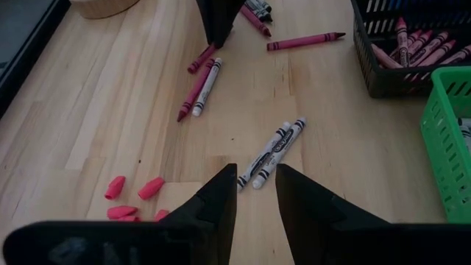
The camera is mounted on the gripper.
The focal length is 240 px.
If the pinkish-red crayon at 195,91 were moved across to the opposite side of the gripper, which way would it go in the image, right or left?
right
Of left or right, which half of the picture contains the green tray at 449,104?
right
